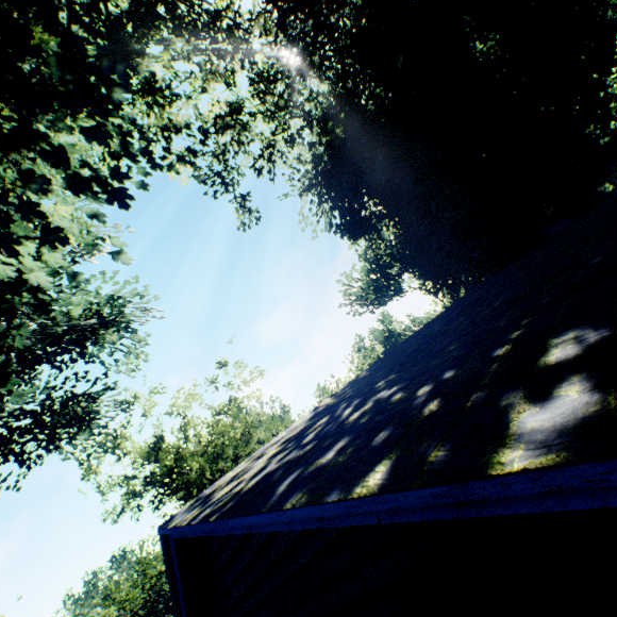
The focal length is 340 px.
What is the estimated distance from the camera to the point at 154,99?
7245 mm

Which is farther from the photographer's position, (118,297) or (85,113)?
(118,297)

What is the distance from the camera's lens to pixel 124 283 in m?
22.9

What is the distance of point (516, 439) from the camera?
1229 mm

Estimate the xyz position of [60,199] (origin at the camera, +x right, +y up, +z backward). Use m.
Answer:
(-12.57, 5.50, -17.81)

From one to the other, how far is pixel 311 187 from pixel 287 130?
11.6 ft

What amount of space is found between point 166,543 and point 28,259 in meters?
5.08

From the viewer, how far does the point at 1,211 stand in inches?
175

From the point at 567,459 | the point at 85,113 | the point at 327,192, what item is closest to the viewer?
the point at 567,459

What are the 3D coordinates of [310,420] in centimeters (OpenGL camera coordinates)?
(4, -183, -546)

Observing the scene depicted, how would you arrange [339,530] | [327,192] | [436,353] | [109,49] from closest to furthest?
[339,530] → [436,353] → [109,49] → [327,192]

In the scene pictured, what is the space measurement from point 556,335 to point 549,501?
50.9 inches

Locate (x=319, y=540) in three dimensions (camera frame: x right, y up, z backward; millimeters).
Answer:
(109, -2160, -3075)

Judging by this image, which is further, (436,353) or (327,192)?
(327,192)

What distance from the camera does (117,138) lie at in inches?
260

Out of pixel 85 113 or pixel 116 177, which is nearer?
pixel 116 177

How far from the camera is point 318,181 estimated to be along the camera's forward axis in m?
15.7

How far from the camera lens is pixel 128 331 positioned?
25494mm

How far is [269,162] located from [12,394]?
13413mm

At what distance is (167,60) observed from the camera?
8.41m

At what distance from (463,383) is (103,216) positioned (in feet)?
21.9

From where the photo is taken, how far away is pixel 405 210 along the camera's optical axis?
15882 millimetres

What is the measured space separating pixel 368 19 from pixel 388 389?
511 inches
